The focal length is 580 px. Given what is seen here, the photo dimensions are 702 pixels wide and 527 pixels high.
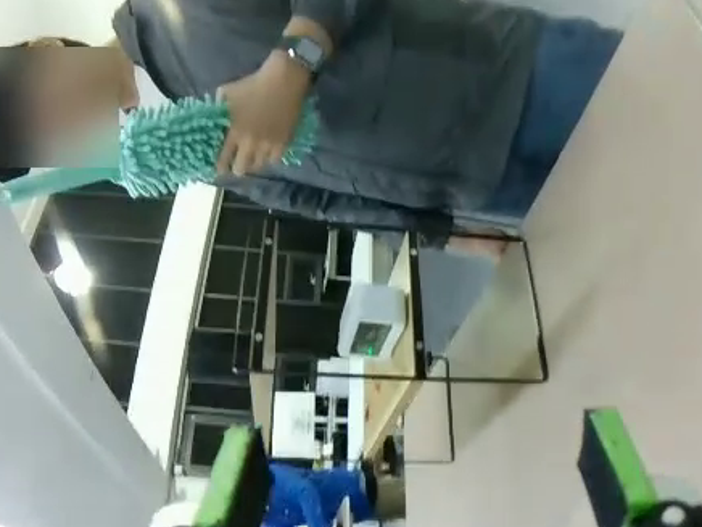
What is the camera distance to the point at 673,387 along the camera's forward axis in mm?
400

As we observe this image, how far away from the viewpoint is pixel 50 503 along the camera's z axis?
3.083 meters

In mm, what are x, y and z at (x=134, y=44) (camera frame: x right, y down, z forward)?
(-317, -314, 759)

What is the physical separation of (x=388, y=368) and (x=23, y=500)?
2.997m

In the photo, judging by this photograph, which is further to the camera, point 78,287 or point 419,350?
point 78,287

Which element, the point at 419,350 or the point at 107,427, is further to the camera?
the point at 107,427

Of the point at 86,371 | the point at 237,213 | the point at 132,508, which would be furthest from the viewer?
the point at 237,213

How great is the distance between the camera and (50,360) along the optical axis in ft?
10.530

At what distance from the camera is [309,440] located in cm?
526.5

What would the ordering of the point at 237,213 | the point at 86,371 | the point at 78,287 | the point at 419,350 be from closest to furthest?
the point at 419,350 < the point at 86,371 < the point at 78,287 < the point at 237,213

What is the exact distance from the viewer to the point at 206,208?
6.778m

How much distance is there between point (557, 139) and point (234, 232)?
6.332 meters

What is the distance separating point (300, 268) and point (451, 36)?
6166mm

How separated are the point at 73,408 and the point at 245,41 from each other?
3561 mm

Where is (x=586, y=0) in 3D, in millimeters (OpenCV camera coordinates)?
(961, -1095, 2092)

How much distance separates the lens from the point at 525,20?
0.761 metres

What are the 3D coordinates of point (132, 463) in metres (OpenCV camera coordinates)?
(-2.032, 1.824, 4.882)

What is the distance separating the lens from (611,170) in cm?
52.9

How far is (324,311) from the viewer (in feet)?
21.884

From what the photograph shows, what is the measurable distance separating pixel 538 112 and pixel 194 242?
243.68 inches

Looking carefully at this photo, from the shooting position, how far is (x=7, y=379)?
264.2 cm

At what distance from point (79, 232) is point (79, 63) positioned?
6.215 meters

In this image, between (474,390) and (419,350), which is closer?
(419,350)
